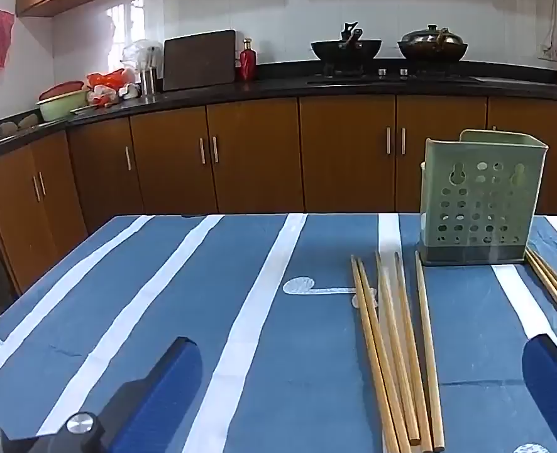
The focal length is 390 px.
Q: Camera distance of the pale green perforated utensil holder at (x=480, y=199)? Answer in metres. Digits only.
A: 0.371
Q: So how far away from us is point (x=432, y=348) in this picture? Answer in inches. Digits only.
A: 11.2
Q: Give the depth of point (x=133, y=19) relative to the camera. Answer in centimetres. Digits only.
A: 199.9
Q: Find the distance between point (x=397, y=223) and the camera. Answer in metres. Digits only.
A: 0.528
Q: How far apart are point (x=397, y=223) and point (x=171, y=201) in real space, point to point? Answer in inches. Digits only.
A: 54.9
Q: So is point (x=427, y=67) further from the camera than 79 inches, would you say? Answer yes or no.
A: No
